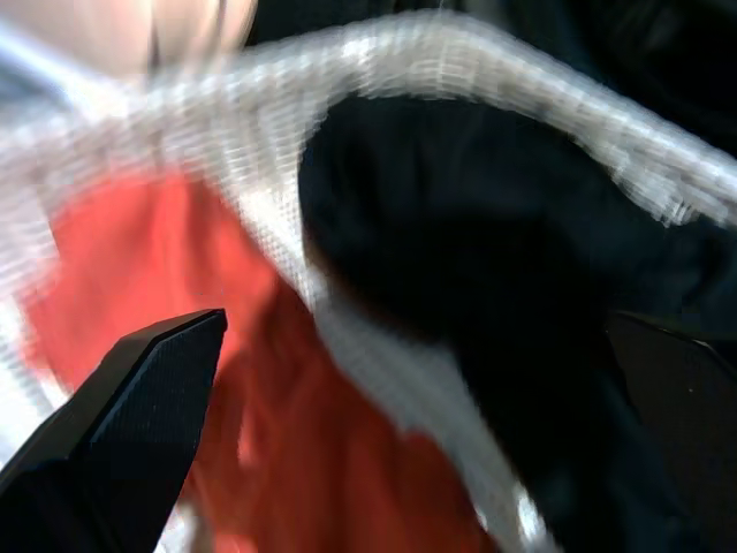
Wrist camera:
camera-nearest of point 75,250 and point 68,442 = point 68,442
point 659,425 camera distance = 8.7 centimetres
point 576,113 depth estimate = 25.4 centimetres
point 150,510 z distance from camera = 7.4 centimetres
